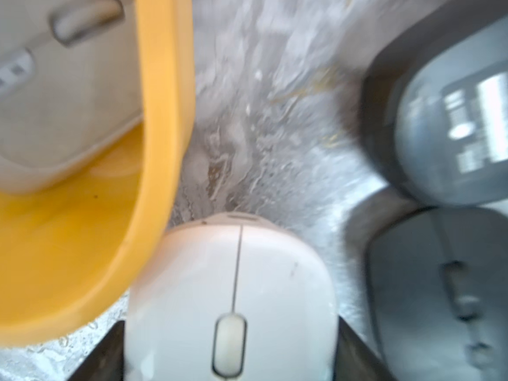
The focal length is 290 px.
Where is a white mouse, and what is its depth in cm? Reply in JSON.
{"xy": [230, 337], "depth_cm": 6.8}
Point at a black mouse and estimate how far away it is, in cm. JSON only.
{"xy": [463, 316], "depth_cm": 10.0}
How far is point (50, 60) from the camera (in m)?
0.081
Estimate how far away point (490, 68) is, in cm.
7.4
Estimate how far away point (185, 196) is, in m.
0.124
